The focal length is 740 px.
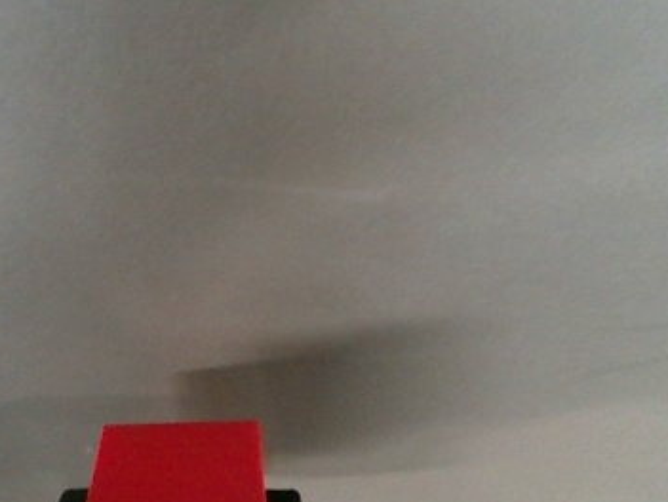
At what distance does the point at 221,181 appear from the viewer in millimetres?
144

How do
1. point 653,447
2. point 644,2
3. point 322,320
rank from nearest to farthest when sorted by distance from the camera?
point 644,2 → point 322,320 → point 653,447

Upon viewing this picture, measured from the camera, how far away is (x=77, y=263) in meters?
0.15

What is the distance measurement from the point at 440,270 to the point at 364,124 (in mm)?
37

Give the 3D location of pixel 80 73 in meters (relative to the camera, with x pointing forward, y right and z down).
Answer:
(0.132, -0.047, -0.033)

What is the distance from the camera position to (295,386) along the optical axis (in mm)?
171

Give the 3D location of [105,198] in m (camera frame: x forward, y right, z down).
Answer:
(0.145, -0.046, -0.011)

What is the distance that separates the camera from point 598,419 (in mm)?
180

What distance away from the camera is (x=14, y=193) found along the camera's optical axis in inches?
5.62

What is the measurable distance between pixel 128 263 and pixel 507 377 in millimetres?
88

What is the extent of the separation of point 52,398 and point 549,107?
12.7 cm

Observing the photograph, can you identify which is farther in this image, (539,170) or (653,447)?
(653,447)

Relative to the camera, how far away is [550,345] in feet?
0.55

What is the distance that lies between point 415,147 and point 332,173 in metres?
0.02

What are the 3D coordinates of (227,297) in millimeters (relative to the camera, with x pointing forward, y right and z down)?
(158, -23, 10)

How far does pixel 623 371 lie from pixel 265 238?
86mm

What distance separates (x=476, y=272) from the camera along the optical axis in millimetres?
158

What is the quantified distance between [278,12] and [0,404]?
0.377ft

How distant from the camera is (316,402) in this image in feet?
0.57

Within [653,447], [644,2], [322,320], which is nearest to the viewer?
[644,2]

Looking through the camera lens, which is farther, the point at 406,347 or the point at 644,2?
the point at 406,347

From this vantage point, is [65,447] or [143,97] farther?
[65,447]

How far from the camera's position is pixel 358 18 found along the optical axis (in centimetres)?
13.0
